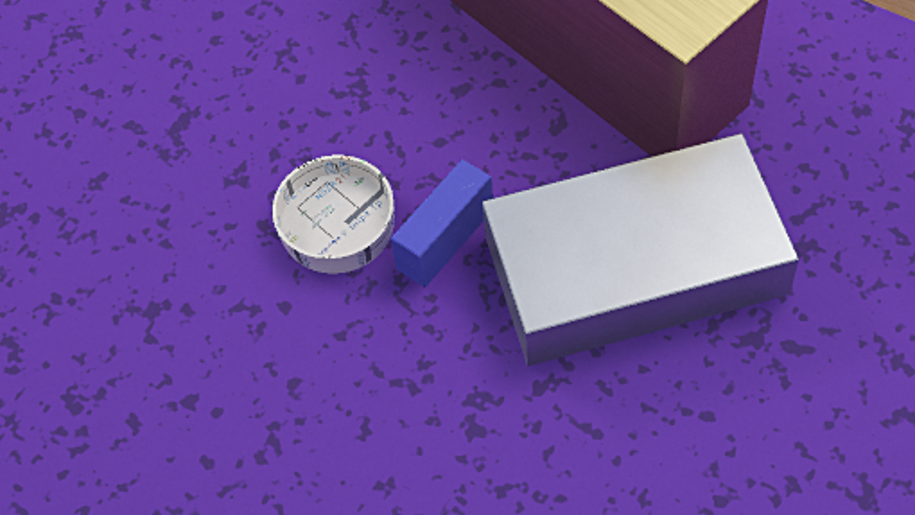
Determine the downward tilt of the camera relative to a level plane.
About 60°

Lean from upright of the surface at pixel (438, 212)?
About 90°

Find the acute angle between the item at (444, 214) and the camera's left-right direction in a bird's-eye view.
About 52°

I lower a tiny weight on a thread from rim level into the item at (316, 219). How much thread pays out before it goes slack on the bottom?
About 0.6 inches

